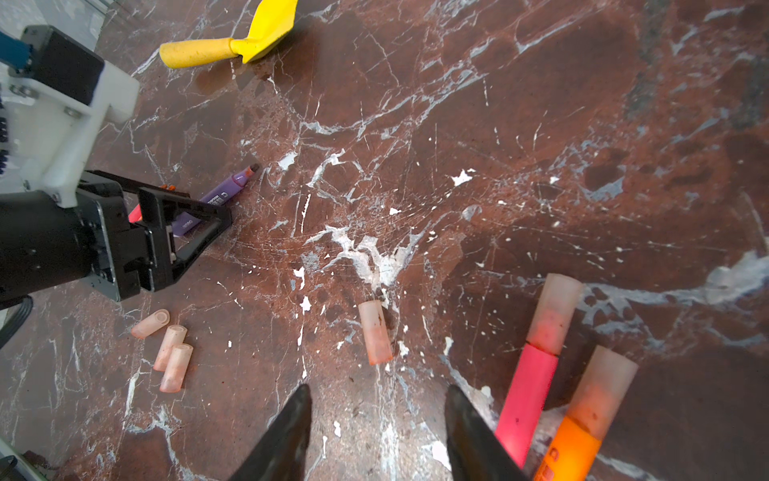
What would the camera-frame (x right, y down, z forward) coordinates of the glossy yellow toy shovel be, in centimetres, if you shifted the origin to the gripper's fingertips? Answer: (-10.7, -26.4, 18.7)
